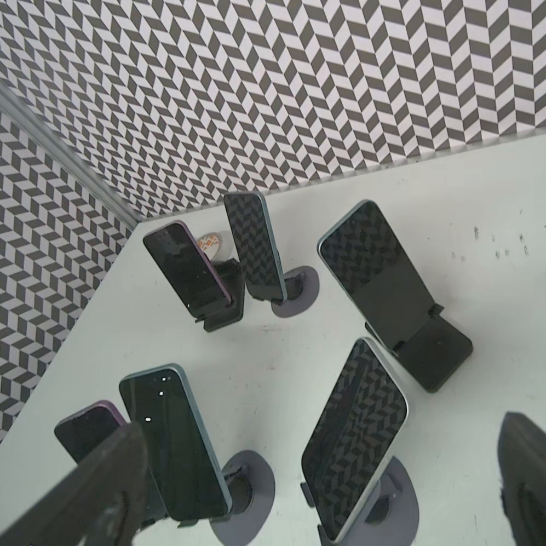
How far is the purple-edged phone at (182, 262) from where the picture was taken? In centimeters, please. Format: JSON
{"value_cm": 52.5}
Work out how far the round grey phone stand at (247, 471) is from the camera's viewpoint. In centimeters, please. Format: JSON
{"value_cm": 41.2}
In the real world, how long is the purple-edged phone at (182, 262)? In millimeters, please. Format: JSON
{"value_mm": 148}
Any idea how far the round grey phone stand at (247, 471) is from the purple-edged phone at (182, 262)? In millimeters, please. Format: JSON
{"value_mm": 265}
